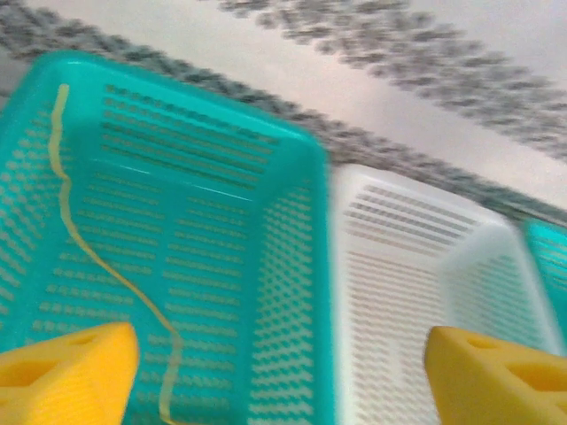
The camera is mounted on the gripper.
distance from fingertips to the white basket at <426, 258> = 429 mm.
the teal basket at <198, 197> horizontal side vs hand = Left.
end effector to the teal basket at <198, 197> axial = 286 mm.
